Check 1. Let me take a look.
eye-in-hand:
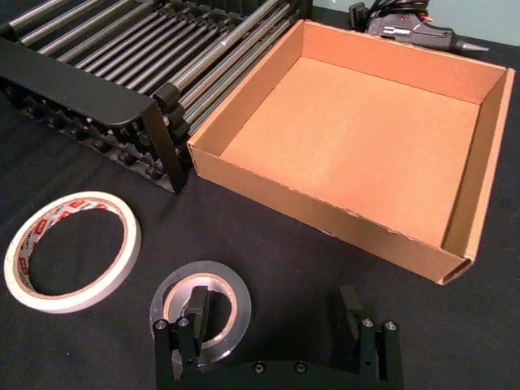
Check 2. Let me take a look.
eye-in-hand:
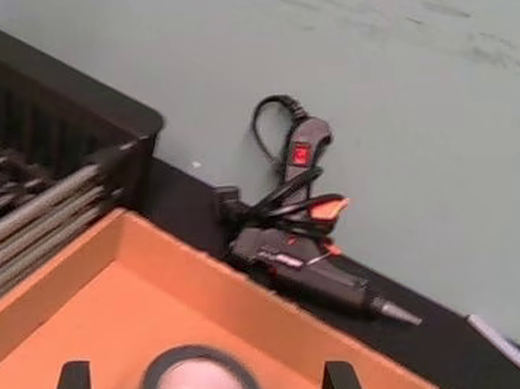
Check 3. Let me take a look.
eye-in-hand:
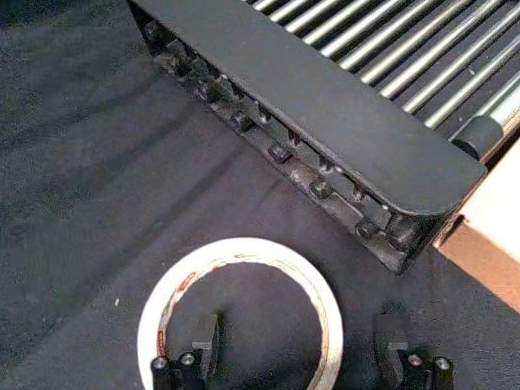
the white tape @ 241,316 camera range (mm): 189
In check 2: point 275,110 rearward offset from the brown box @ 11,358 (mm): 117
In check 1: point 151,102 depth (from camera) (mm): 192
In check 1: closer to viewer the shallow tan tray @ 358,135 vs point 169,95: point 169,95
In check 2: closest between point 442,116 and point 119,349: point 119,349
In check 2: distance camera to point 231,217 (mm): 378
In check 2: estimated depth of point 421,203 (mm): 376
